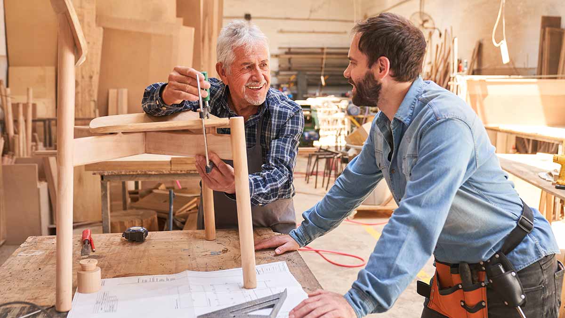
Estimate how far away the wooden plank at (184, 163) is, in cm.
361.5
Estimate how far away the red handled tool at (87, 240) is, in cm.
192.9
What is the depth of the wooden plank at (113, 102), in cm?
584.8
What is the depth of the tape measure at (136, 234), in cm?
202.1
